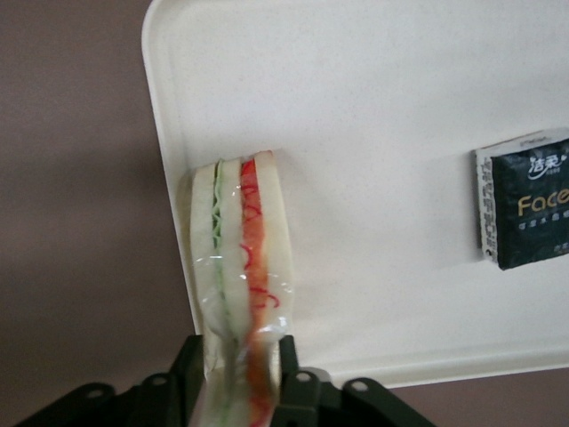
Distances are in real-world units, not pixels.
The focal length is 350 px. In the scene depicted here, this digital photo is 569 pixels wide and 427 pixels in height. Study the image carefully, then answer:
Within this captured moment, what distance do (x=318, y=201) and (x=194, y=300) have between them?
105 millimetres

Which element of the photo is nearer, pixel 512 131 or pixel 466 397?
pixel 512 131

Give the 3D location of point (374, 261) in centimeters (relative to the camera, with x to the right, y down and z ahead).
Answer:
(5.9, 3.0, 23.1)

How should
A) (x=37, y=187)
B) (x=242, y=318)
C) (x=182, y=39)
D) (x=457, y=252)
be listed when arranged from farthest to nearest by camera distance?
1. (x=457, y=252)
2. (x=37, y=187)
3. (x=182, y=39)
4. (x=242, y=318)

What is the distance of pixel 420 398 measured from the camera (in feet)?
0.890

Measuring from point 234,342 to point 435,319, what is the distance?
164mm

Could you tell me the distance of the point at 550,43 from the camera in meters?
0.196

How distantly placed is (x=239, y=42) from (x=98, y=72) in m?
0.080

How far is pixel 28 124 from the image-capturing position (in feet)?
0.637

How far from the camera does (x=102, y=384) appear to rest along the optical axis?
0.109m

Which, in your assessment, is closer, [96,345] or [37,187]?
[37,187]

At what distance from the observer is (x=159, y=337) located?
0.241 meters

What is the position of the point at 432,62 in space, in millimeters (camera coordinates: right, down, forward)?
(83, -89, 196)

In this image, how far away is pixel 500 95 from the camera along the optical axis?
0.668 feet

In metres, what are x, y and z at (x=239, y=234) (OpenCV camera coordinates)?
(-0.022, 0.008, 0.158)

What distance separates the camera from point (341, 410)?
10.5cm

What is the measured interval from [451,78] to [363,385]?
17.6 centimetres

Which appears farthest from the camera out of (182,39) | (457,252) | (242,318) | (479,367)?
(479,367)

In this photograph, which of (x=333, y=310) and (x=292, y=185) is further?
(x=333, y=310)

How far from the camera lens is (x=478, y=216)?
8.92 inches

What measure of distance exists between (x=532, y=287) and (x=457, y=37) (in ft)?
0.587

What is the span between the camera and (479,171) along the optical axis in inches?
8.26
